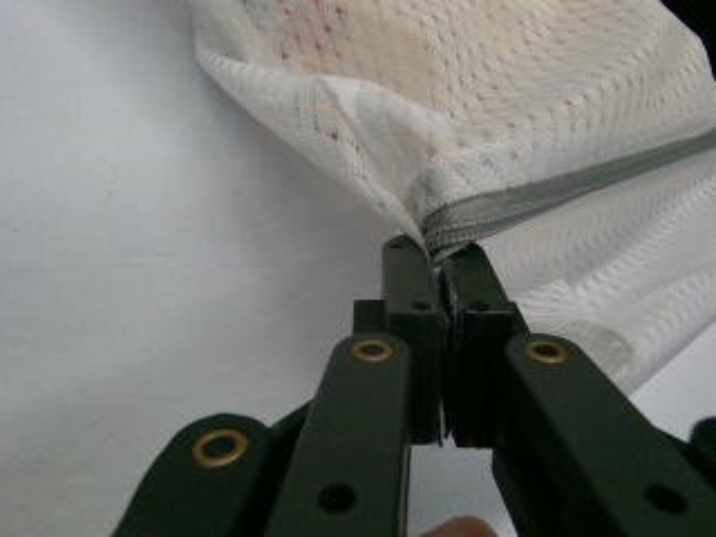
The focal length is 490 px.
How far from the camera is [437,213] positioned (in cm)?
11.6

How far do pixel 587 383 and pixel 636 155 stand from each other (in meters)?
0.149

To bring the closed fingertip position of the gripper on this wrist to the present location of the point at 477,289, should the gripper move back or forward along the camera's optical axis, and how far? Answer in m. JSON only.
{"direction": "back", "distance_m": 0.026}

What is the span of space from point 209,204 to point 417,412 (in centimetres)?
9.1

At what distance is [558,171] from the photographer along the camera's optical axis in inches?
5.98

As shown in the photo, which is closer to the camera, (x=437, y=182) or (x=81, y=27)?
(x=437, y=182)

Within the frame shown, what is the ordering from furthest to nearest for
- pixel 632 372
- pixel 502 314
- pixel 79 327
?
pixel 632 372
pixel 79 327
pixel 502 314

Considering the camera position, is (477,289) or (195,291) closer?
(477,289)

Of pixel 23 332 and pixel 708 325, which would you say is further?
pixel 708 325

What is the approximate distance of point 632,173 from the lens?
181mm

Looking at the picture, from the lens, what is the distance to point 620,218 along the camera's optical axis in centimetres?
17.6

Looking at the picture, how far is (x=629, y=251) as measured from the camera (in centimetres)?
17.4

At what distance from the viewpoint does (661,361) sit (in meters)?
0.162

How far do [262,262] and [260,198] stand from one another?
0.024 m

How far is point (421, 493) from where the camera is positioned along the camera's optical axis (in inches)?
4.40

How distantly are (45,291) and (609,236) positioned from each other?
17.3 cm

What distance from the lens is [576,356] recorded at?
7.0 cm

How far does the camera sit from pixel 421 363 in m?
0.080

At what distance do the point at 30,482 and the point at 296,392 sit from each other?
0.053 meters

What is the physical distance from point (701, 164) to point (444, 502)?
0.199 metres

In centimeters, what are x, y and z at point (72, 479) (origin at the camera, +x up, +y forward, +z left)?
(-4.0, 9.3, 5.4)

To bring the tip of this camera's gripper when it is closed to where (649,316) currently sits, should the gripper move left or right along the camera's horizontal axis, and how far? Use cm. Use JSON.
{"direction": "right", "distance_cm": 8.7}

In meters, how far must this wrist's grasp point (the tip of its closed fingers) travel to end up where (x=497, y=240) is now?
0.041

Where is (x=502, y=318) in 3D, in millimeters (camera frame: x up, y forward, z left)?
(-8, 78, -24)

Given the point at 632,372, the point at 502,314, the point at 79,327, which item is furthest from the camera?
the point at 632,372

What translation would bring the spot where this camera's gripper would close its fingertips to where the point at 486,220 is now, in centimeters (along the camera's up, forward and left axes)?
(1.9, 1.7, -1.9)

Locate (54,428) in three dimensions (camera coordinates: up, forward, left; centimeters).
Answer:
(-3.2, 9.7, 6.0)
